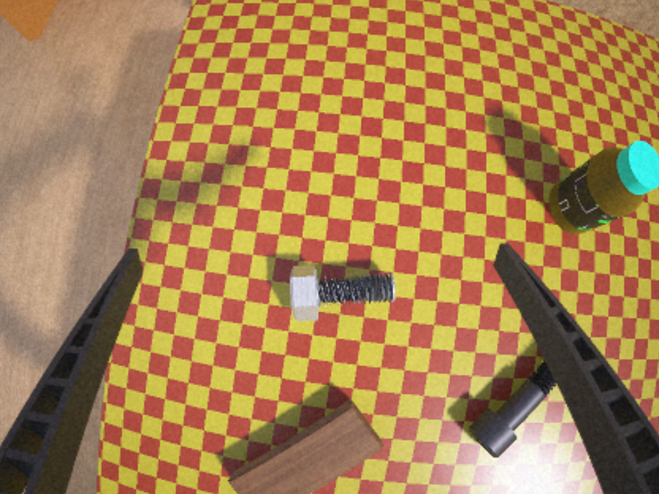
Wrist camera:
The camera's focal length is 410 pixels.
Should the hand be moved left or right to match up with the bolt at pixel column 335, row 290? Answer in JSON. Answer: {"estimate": "right"}
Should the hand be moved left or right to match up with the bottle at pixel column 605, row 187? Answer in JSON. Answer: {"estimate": "right"}
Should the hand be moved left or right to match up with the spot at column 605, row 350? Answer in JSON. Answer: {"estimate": "right"}
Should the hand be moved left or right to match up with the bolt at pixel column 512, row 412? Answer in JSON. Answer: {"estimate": "right"}
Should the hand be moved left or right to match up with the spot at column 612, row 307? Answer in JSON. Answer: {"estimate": "right"}
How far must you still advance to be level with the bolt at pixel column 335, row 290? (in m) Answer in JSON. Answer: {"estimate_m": 0.101}
